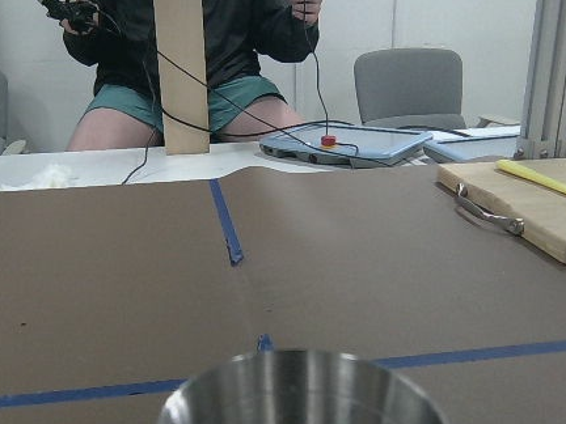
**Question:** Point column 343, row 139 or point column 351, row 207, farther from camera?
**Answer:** Point column 343, row 139

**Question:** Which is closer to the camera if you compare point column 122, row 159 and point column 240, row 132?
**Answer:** Point column 122, row 159

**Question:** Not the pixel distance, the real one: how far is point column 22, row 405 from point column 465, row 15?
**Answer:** 9.0 feet

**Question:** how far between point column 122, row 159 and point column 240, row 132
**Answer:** 1.2 feet

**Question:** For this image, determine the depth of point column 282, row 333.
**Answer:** 1.2 feet

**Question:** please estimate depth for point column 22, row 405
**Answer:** 1.0 feet

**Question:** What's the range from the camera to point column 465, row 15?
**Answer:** 8.9 feet

